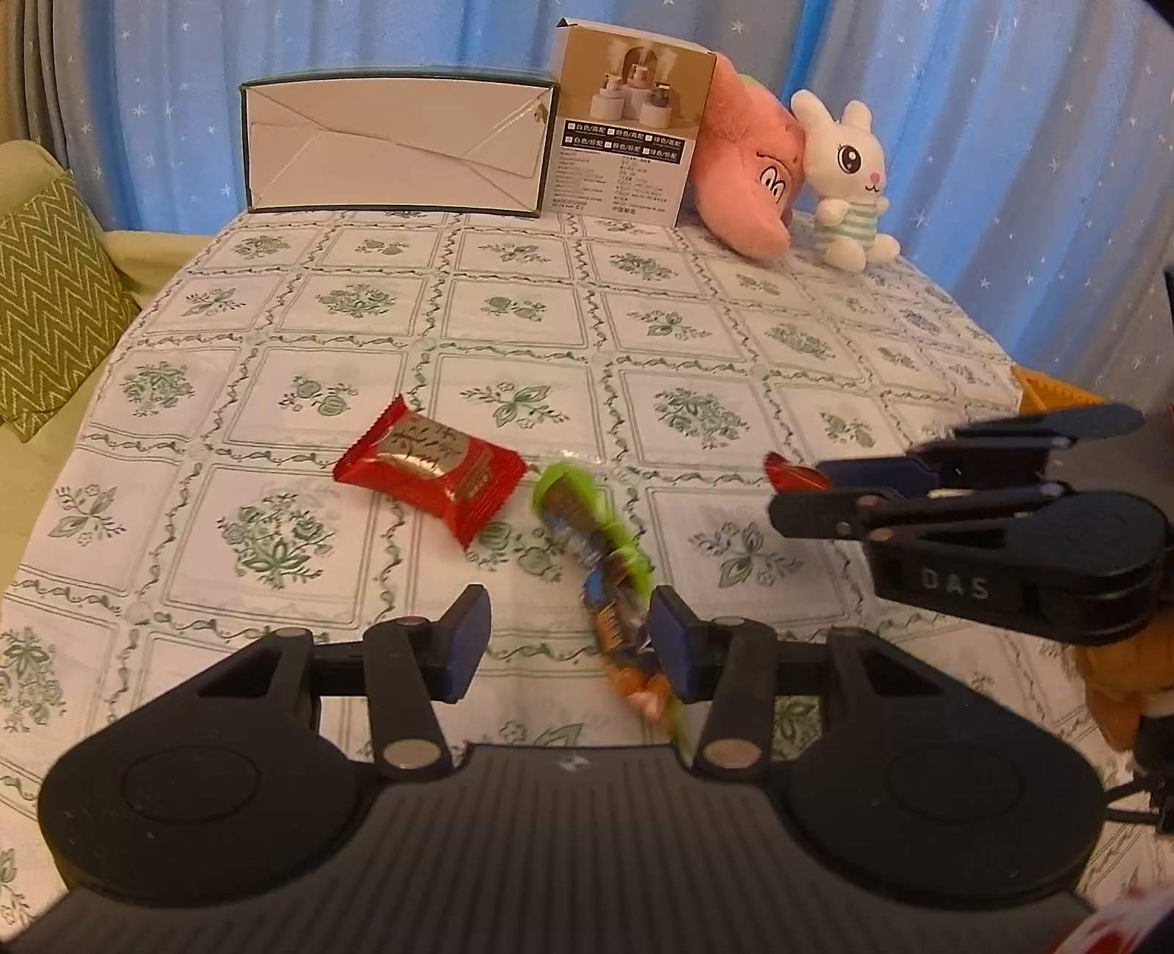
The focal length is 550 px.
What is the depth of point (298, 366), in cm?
26.5
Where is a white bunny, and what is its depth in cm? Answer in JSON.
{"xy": [848, 183], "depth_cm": 43.5}
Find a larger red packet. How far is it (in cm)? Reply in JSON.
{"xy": [434, 470], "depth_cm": 19.8}
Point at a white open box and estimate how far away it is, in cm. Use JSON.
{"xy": [397, 150], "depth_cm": 38.6}
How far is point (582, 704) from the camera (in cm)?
17.3
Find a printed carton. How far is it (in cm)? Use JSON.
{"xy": [632, 161], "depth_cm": 43.8}
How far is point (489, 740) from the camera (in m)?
0.159
